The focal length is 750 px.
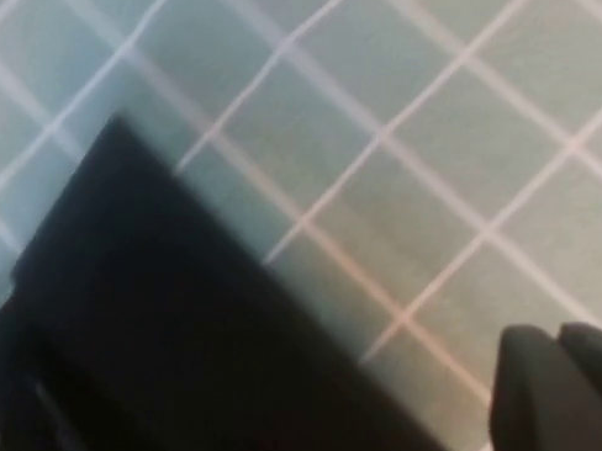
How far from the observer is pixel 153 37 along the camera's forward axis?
326 millimetres

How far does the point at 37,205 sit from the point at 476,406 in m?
0.20

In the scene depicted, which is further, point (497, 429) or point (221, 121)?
point (221, 121)

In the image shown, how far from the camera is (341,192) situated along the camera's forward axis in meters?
0.30

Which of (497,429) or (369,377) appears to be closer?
(497,429)

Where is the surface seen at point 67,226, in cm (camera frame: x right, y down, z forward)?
(-9.3, 0.0, 29.5)

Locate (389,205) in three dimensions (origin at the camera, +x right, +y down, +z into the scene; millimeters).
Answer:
(35, -8, 297)

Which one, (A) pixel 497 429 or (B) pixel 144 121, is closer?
(A) pixel 497 429

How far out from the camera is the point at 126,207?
29.8 cm

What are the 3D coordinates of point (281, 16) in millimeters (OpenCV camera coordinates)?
(-8, -88, 319)

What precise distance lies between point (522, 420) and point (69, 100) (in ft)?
0.89

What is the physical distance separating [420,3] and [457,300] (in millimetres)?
122

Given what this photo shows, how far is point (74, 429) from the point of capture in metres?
0.26

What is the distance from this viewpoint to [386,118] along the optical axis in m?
0.30

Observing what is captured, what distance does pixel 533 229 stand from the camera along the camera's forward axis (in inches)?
11.32

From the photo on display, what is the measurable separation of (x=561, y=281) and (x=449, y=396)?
0.06 metres

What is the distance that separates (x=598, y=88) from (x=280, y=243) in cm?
13.6

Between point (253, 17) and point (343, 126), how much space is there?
0.205 feet

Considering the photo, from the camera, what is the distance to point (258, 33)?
1.047 feet

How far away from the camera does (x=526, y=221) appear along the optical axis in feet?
0.95

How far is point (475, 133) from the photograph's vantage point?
29.8 cm
